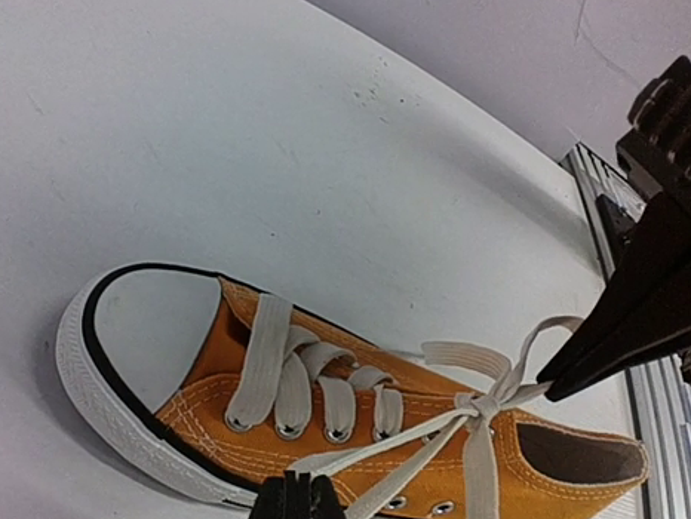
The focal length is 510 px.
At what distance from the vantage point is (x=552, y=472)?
178 mm

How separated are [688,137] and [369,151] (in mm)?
301

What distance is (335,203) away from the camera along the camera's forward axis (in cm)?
31.6

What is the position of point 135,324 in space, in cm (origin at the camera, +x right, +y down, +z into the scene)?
(-6.7, 2.1, 15.3)

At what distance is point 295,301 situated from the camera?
25.2 cm

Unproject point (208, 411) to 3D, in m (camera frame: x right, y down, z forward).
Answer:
(-0.042, 0.048, 0.149)

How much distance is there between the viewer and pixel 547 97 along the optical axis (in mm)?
580

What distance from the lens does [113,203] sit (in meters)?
0.229

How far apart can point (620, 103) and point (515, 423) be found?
1.818 feet

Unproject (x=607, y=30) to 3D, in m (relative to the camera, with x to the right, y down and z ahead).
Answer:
(0.321, -0.268, 0.510)

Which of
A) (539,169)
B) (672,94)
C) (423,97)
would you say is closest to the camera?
(672,94)

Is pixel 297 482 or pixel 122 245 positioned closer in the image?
pixel 297 482

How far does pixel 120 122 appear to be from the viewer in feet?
0.864

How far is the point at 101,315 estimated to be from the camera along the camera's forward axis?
149mm

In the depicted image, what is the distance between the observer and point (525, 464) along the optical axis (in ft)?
0.570

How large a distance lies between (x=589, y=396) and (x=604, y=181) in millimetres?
380

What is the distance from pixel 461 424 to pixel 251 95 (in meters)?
0.273

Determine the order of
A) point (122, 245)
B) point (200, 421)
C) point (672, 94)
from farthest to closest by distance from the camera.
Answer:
point (122, 245), point (200, 421), point (672, 94)

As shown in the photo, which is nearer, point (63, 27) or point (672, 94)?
point (672, 94)

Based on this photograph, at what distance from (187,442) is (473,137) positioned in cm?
43.8

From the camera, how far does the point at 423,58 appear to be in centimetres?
57.2

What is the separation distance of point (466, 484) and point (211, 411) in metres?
0.093

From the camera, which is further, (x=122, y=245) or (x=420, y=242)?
(x=420, y=242)
